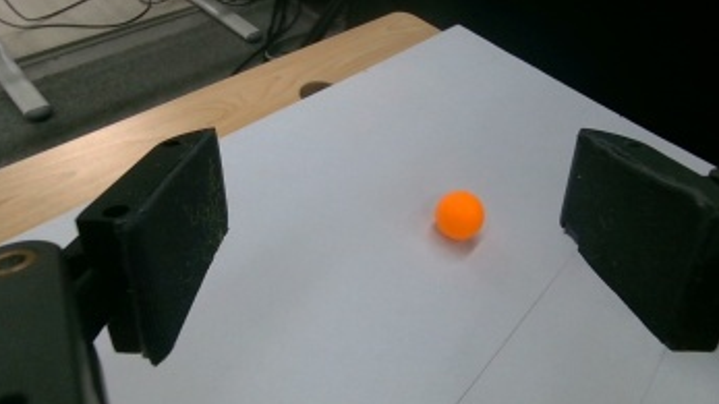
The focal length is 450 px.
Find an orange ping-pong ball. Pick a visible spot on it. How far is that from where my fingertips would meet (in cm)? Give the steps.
Where the fingertips would meet: at (386, 175), depth ≈ 10.8 cm
Orange ping-pong ball: at (458, 214), depth ≈ 35.8 cm
Forward = object depth − fingertip depth = 35.8 − 10.8 = 25.0 cm
Right of the fingertips ≈ 6.9 cm
Down from the fingertips ≈ 2.0 cm
Distance = √(forward² + right² + down²) = √(25.0² + 6.9² + 2.0²) = 26.0 cm
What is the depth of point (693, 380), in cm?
32.8
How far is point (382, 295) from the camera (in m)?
0.338
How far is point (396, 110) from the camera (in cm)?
49.6
